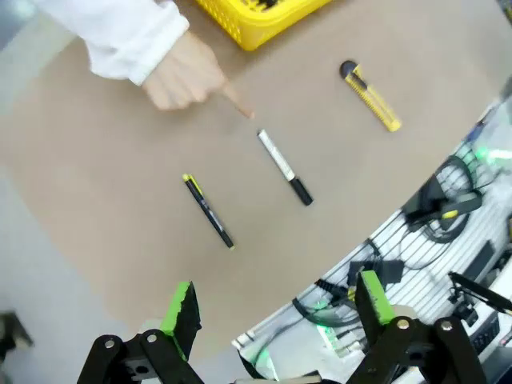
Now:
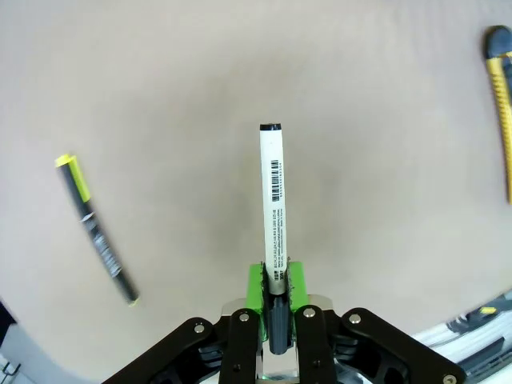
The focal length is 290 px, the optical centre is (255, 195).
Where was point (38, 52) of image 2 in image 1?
[158, 131]
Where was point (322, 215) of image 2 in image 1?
[304, 165]
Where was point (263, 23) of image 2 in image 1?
[258, 100]
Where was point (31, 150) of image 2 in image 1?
[161, 181]
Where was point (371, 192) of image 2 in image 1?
[319, 149]
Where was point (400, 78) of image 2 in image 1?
[312, 102]
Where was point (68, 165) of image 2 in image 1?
[189, 180]
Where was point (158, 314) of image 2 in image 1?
[246, 251]
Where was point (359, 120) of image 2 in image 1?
[303, 123]
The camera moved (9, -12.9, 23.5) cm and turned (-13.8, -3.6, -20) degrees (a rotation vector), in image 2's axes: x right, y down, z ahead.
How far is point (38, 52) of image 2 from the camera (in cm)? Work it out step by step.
Match in image 1: (158, 131)
Lens distortion: too large to triangulate
Depth ≈ 14.4 cm
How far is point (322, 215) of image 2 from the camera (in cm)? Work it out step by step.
Match in image 1: (304, 165)
Lens distortion: small
Without the rotation = (304, 165) rotated by (13.8, 3.6, 20) degrees = (346, 115)
Parallax in y = 115 - 215 = -100 px
Pixels from centre = 115 - 195 = -80 px
Depth = (focal length · move down - pixels from centre · move ahead) / parallax = (290 · (-12.9) - (-80) · 23.5) / (-100) = (-3741 - (-1880)) / (-100) = -1861 / (-100) = 18.6 cm
